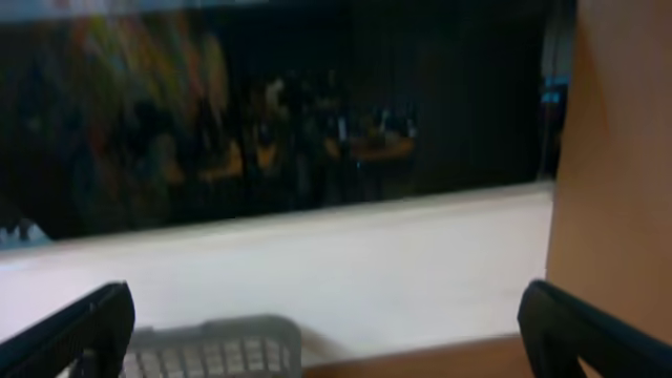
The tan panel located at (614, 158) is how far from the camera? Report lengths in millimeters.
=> 595
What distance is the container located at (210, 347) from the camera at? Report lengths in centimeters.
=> 60.6
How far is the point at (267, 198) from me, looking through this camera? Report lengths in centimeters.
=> 76.6
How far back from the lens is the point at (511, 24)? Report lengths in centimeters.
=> 69.0
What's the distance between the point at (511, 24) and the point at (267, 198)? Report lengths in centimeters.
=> 63.1
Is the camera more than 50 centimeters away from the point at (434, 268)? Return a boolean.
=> true
